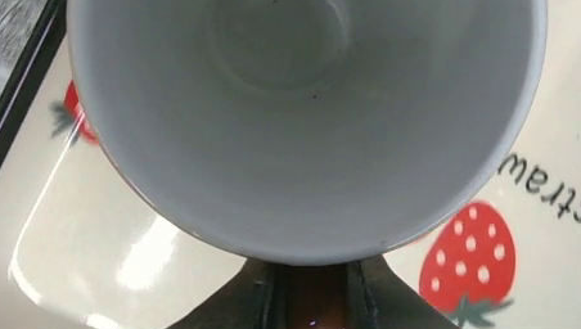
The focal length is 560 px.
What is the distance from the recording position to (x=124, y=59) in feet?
0.33

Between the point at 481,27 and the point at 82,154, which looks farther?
the point at 82,154

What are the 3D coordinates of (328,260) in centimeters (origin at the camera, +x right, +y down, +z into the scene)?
(0.7, 1.8, 10.3)

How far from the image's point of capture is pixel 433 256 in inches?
9.48

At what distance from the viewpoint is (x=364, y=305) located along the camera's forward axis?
0.292 feet

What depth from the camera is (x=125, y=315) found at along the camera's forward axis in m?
0.23

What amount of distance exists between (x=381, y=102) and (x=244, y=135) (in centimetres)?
3.3

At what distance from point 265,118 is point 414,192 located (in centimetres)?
4.9

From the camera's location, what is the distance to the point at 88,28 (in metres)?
0.09

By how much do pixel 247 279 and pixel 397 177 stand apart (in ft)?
0.12

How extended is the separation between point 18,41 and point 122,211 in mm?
71

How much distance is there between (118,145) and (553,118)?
0.635ft

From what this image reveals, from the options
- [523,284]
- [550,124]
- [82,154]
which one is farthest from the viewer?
[523,284]

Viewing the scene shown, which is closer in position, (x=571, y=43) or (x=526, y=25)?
(x=526, y=25)

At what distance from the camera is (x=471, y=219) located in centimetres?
23.8

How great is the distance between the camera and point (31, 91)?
189mm

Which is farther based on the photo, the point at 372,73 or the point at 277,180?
the point at 372,73

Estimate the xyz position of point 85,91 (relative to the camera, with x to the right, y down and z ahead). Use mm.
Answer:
(-33, -12, 93)

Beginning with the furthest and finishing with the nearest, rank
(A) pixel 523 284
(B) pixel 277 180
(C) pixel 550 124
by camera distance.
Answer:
(A) pixel 523 284, (C) pixel 550 124, (B) pixel 277 180

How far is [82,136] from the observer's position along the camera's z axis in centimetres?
20.7

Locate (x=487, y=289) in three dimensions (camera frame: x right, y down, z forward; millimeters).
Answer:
(91, 57, 250)

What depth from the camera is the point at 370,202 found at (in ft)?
0.36

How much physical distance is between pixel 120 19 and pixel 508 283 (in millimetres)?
215
